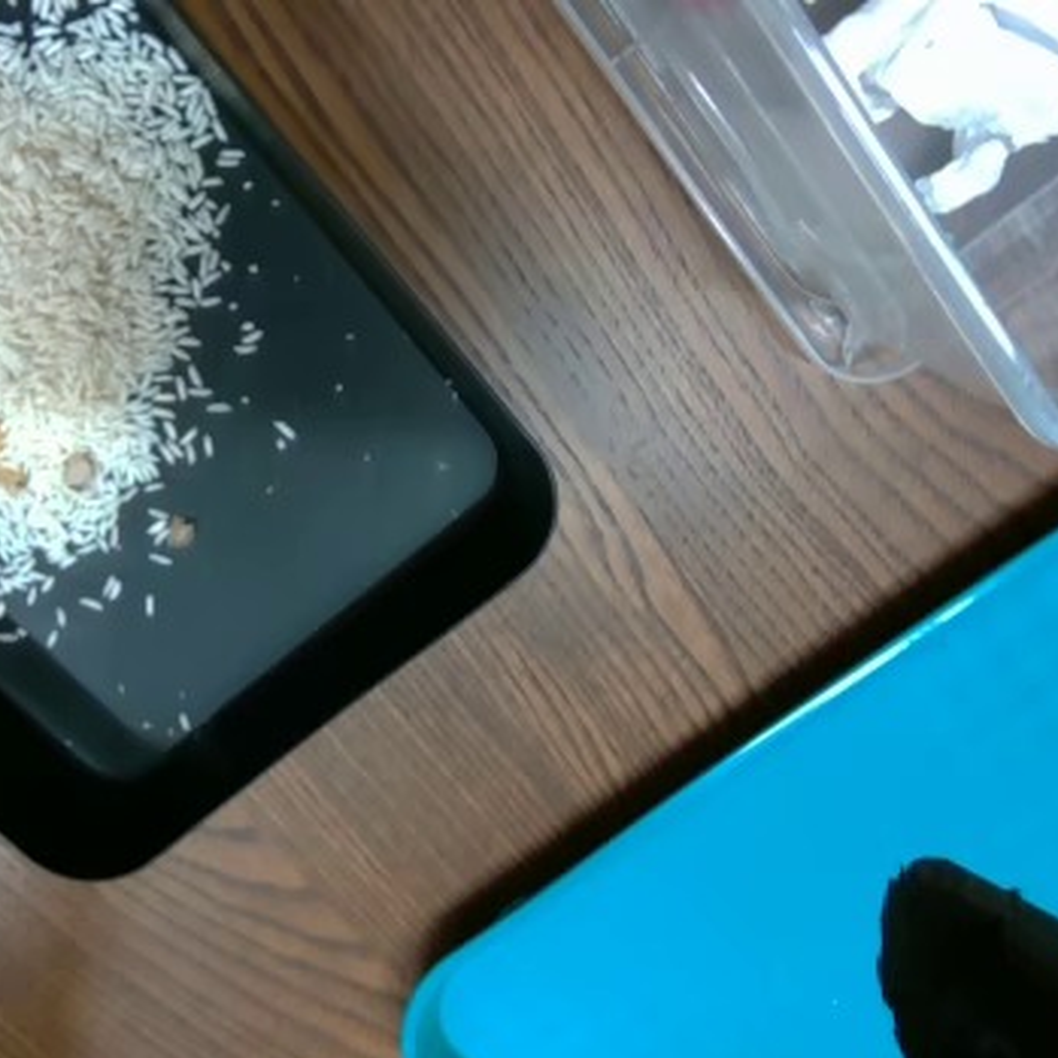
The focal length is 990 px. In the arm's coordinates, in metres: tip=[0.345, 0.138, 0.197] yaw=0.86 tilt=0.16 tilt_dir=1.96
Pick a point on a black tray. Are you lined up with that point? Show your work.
Black tray: pixel (371, 529)
Where the gripper would land: (369, 450)
Error right in the picture ≈ 0.000 m
Error up in the picture ≈ -0.024 m
Picture right, in the arm's axes = (cos(yaw), sin(yaw)) = (cos(0.86), sin(0.86)) = (0.652, 0.758)
Picture up, in the arm's axes = (-sin(yaw), cos(yaw)) = (-0.758, 0.652)
Move = error right * picture right + error up * picture up = 0.000 * (0.652, 0.758) + (-0.024) * (-0.758, 0.652) = (0.018, -0.016) m
Target = tip + move = (0.345, 0.138) + (0.018, -0.016) = (0.363, 0.122) m
Length of the move = sqrt(0.018^2 + (-0.016)^2) = 0.024 m
Lined up (within 0.02 m)? 0.024 >= 0.02, so no
